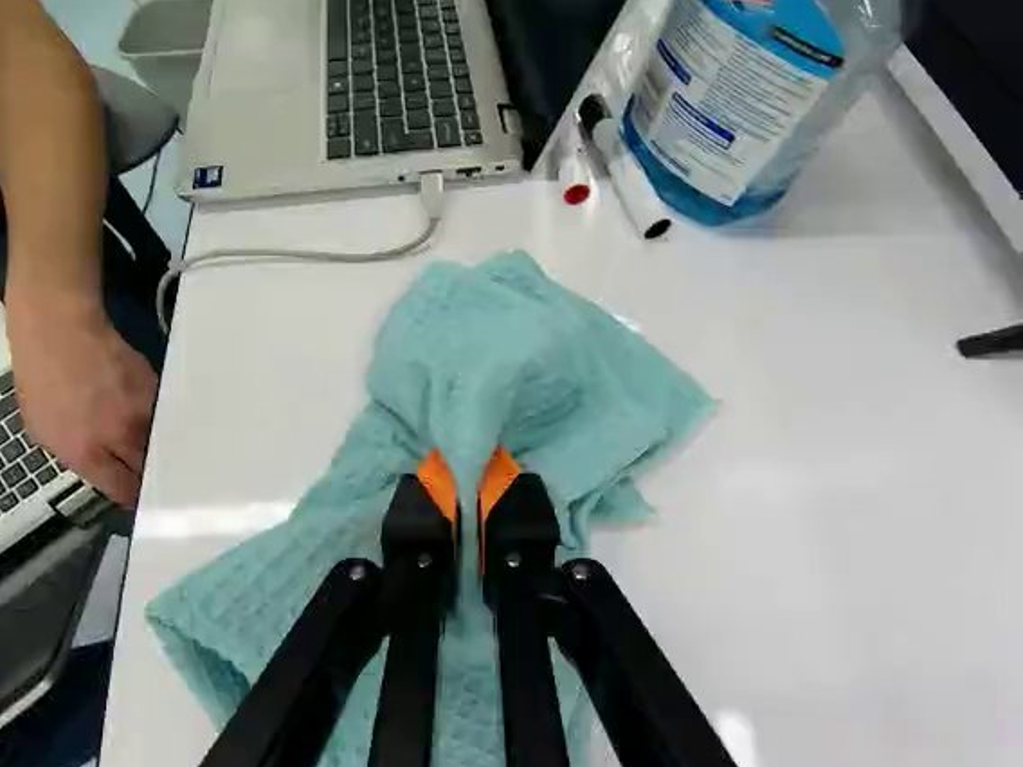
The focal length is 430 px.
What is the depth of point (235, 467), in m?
0.213
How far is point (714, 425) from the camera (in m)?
0.221
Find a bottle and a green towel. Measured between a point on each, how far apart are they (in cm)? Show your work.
Bottle: at (780, 29), depth: about 18.0 cm
Green towel: at (492, 355), depth: about 17.1 cm
Gap across the image: about 19.0 cm
Depth gap = 18.0 - 17.1 = 0.9 cm
Straight-line distance = sqrt(gap across the image^2 + depth gap^2) = sqrt(19.0^2 + 0.9^2) = 19.0 cm
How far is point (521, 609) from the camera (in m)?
0.112
